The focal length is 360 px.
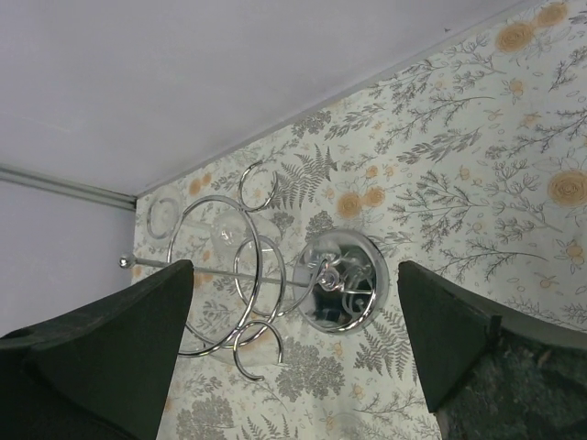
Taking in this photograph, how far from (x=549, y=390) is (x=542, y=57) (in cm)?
47.9

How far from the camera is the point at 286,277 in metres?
0.570

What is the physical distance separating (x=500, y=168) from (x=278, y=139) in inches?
14.45

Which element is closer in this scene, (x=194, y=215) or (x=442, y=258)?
(x=442, y=258)

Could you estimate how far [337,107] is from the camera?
580 mm

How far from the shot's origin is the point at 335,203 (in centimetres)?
54.5

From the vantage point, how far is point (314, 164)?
1.917 feet

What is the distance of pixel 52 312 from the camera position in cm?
76.7

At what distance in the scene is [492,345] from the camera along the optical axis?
0.255 ft

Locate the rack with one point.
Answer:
(238,275)

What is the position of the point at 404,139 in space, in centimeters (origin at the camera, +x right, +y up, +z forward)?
(15.0, 11.7, 49.5)

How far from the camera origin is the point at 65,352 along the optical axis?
69 millimetres

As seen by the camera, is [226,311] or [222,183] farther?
[222,183]

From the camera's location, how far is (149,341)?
0.354 ft

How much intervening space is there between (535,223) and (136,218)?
2.784ft

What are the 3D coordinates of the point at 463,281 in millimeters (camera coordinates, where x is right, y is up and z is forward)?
(193, -67, 414)

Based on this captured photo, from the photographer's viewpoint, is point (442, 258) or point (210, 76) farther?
point (210, 76)

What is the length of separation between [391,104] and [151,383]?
1.647 feet
